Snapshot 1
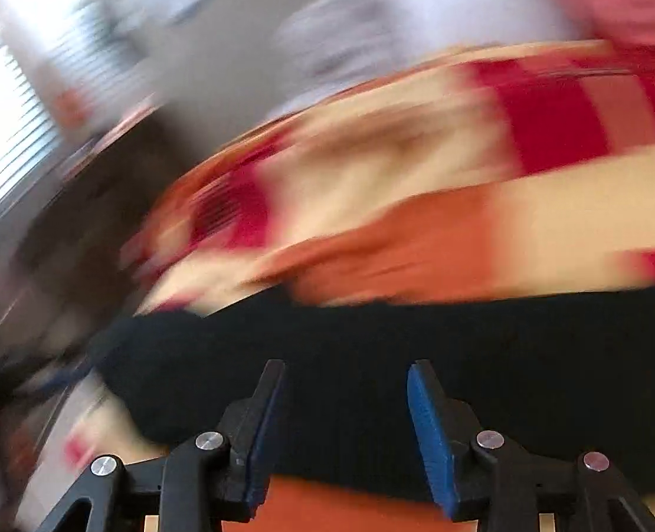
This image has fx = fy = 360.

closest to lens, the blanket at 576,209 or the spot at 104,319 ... blanket at 576,209
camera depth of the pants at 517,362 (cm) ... 16.2
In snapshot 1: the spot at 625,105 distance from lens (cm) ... 20.8
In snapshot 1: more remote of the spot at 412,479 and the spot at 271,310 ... spot at 271,310
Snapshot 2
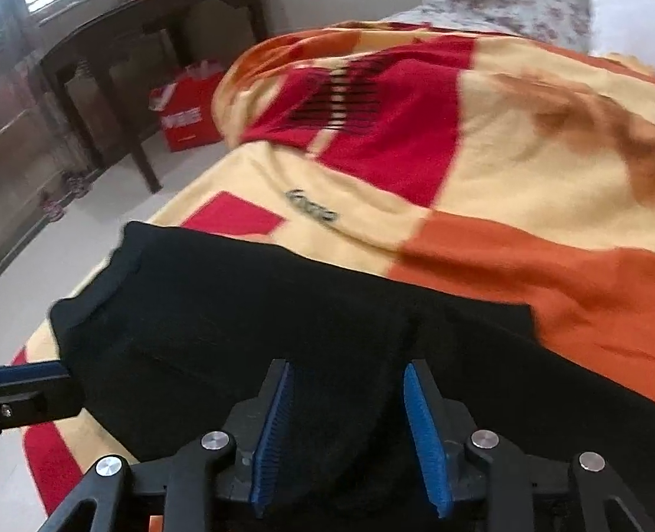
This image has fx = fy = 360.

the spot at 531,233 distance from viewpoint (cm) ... 21.6
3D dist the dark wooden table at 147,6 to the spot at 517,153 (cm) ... 147.8
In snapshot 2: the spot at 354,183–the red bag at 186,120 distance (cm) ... 152.9
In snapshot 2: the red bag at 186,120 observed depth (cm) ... 150.1
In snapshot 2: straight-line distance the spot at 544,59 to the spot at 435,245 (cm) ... 29.3
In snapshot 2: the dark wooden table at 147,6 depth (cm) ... 101.8
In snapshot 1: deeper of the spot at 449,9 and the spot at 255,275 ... spot at 449,9
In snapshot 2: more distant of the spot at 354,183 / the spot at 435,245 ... spot at 354,183
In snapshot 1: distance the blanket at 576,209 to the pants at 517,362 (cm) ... 14.3
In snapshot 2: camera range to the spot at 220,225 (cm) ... 28.7
